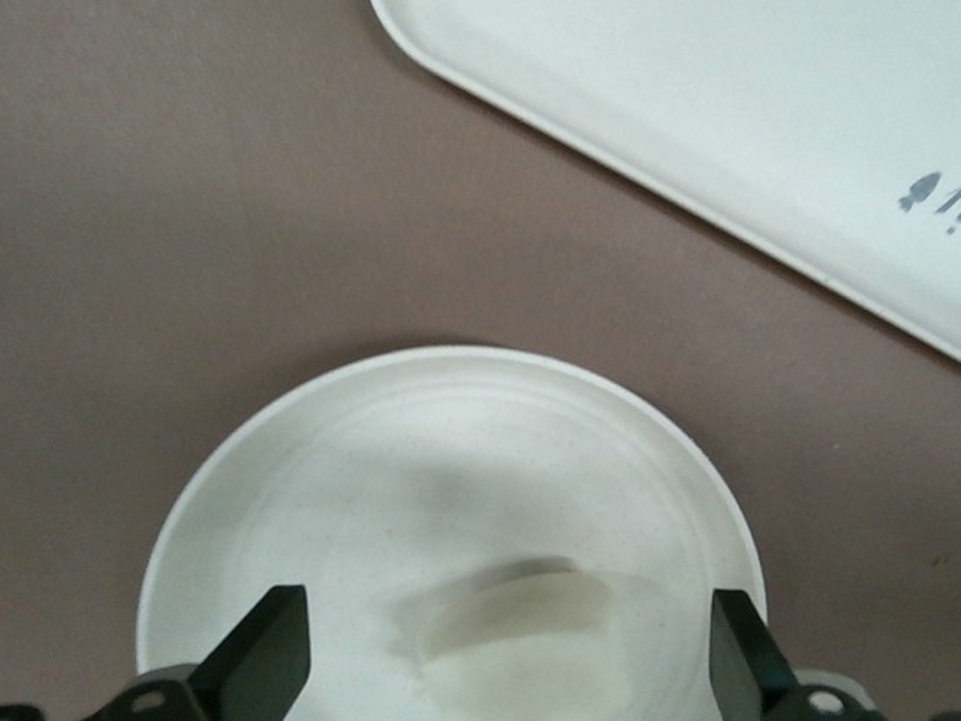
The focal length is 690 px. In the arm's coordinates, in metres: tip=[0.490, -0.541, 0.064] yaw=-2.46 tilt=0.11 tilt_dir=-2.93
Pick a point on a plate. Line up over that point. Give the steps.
Plate: pixel (425, 452)
Going straight down, the gripper lands at: (502, 524)
Gap right in the picture ≈ -0.024 m
Gap up in the picture ≈ 0.027 m
Picture right, in the arm's axes = (cos(yaw), sin(yaw)) = (cos(-2.46), sin(-2.46)) = (-0.777, -0.630)
Picture up, in the arm's axes = (-sin(yaw), cos(yaw)) = (0.630, -0.777)
Move = gap right × picture right + gap up × picture up = -0.024 × (-0.777, -0.630) + 0.027 × (0.630, -0.777) = (0.036, -0.006) m
Goal = tip + move = (0.490, -0.541) + (0.036, -0.006) = (0.526, -0.547) m
Distance to move = √(0.036² + (-0.006)²) = 0.036 m
Already lined up (within 0.02 m)? 0.036 ≥ 0.02, so no
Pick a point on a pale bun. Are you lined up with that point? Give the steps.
Pale bun: pixel (521, 654)
Going straight down, the gripper lands at: (502, 524)
Gap right in the picture ≈ 0.005 m
Gap up in the picture ≈ -0.046 m
Picture right, in the arm's axes = (cos(yaw), sin(yaw)) = (cos(-2.46), sin(-2.46)) = (-0.777, -0.630)
Picture up, in the arm's axes = (-sin(yaw), cos(yaw)) = (0.630, -0.777)
Move = gap right × picture right + gap up × picture up = 0.005 × (-0.777, -0.630) + (-0.046) × (0.630, -0.777) = (-0.033, 0.033) m
Goal = tip + move = (0.490, -0.541) + (-0.033, 0.033) = (0.457, -0.508) m
Distance to move = √((-0.033)² + 0.033²) = 0.047 m
Lined up (within 0.02 m)? 0.047 ≥ 0.02, so no
